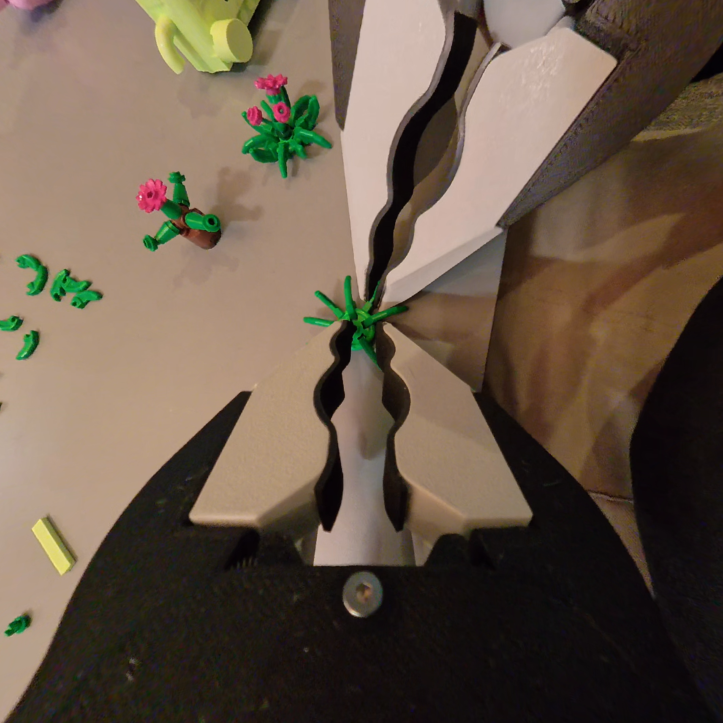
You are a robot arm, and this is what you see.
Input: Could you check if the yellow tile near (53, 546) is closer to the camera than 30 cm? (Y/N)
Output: Y
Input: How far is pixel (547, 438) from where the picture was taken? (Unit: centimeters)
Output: 17.3 cm
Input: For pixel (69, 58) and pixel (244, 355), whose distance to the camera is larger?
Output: Pixel (69, 58)
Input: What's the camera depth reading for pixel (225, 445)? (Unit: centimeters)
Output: 8.0 cm
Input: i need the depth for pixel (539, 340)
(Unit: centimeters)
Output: 17.9 cm
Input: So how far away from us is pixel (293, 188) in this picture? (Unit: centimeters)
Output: 17.5 cm
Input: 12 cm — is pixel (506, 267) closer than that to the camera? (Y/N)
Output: N
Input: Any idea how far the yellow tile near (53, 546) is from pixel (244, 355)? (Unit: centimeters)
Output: 14.4 cm
